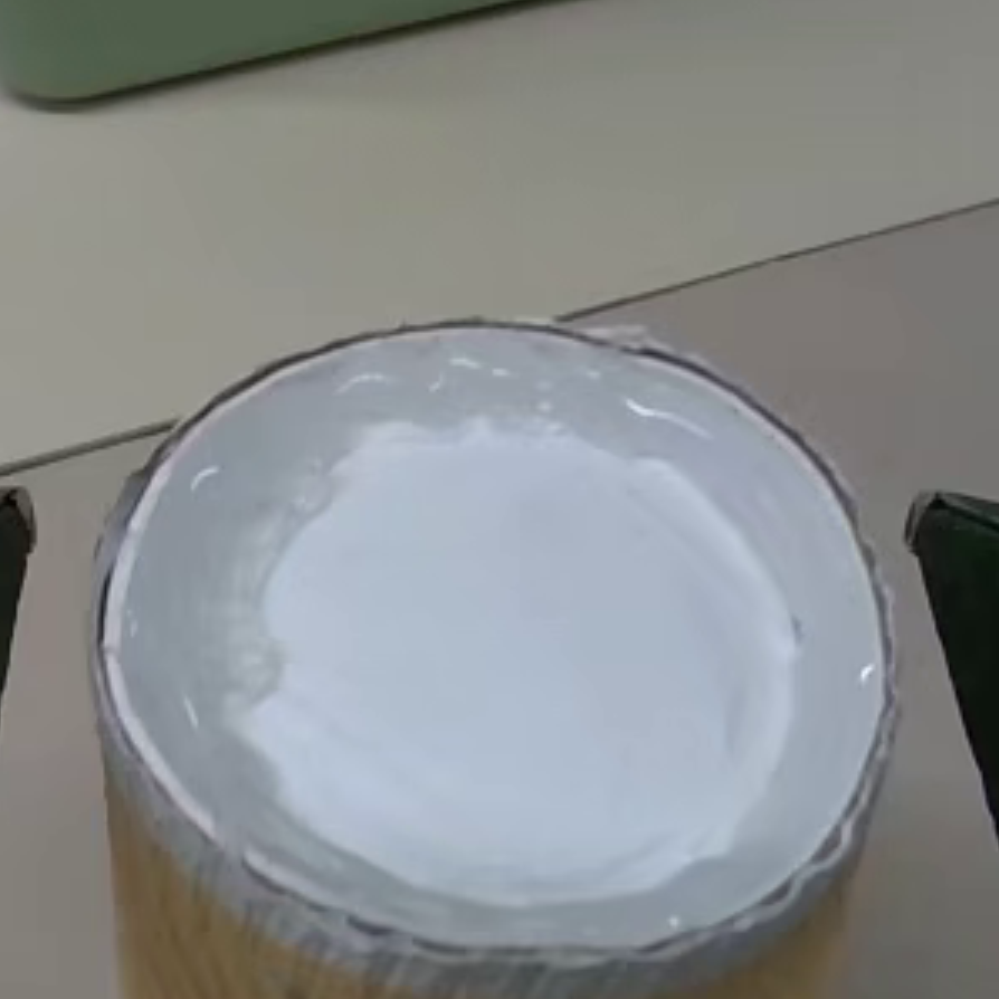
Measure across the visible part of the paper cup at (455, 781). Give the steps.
True size ≈ 4.4 cm
Endpoints: (109, 777), (877, 788)
Size in pixels = sqrt((877 - 109)^2 + (788 - 777)^2) = 768 px
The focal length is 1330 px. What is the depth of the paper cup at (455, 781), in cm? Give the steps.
Distance = focal length * true size / size in pixels = 1330 * 4.4 / 768 = 7.6 cm
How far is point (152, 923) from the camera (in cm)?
7.9
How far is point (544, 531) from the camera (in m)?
0.088
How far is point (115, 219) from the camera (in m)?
0.247
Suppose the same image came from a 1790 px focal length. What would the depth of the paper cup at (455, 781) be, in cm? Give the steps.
Distance = focal length * true size / size in pixels = 1790 * 4.4 / 768 = 10.3 cm
